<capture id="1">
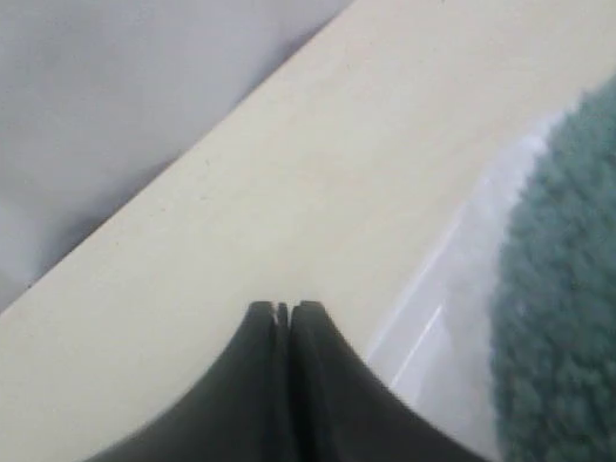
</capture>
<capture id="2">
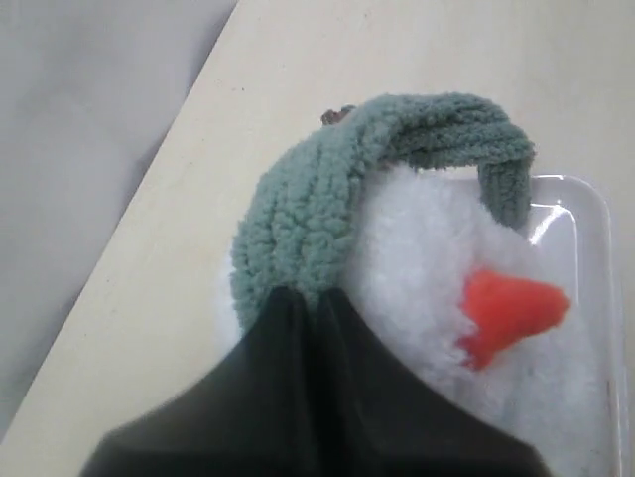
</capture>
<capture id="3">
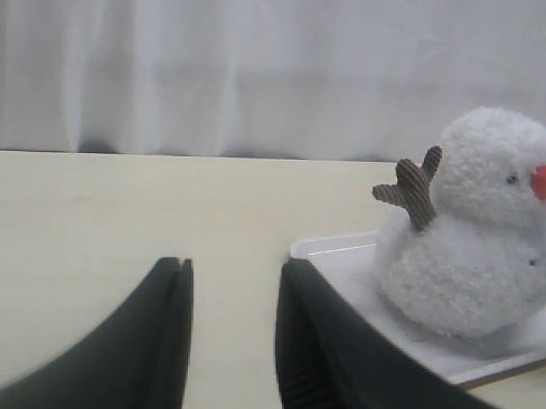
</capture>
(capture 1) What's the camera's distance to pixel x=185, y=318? Depth: 14.0 in.
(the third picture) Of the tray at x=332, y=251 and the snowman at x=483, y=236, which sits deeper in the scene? The tray is the more distant one.
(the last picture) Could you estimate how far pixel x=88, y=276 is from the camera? Pixel x=88, y=276 sits about 18.1 in away.
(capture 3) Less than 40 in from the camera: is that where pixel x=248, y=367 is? Yes.
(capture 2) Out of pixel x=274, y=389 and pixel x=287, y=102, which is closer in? That's pixel x=274, y=389.
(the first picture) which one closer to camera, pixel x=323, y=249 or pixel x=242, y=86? Pixel x=323, y=249, it seems.
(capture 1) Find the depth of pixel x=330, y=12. It's about 18.3 in away.
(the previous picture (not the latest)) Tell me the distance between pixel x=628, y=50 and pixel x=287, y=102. Estimated: 10.4 in.
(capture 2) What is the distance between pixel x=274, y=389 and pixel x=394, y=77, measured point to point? They're about 14.7 in apart.
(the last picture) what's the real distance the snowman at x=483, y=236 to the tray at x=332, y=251 7.0 in or so.
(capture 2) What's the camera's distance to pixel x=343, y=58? I'd say 17.5 in.
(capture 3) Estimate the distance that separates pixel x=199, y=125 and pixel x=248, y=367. 15.2 in or so.
